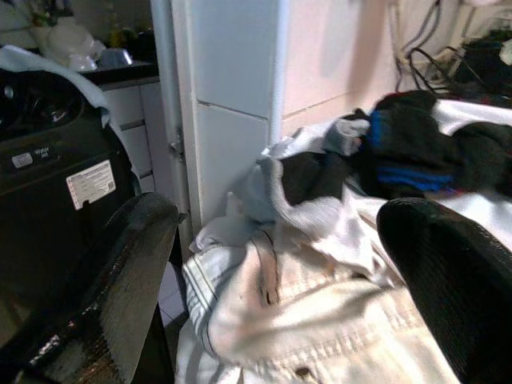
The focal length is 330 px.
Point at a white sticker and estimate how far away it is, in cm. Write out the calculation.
Location: (90, 184)
Opposite edges: (70, 194), (112, 175)
Span in pixels = sqrt((112 - 70)^2 + (194 - 175)^2) = 46 px
Real span ≈ 6.0 cm
Distance = focal length * real span / span in pixels = 330 * 6.0 / 46 = 43.0 cm
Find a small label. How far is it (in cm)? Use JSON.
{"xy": [22, 160], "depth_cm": 36.8}
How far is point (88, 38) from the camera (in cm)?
108.5
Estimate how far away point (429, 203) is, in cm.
8.6
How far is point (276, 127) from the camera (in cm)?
38.5
